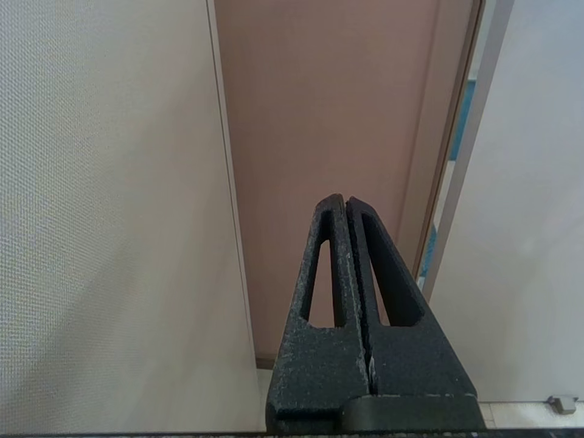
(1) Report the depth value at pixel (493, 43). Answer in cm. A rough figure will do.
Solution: Maybe 42cm.
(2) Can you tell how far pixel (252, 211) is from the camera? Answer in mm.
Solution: About 681mm.
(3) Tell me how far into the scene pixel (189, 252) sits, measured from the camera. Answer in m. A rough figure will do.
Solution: Roughly 0.44m from the viewpoint.
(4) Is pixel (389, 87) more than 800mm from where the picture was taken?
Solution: No
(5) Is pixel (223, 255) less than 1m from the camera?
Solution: Yes
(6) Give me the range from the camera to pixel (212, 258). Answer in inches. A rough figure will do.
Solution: Looks like 20in.
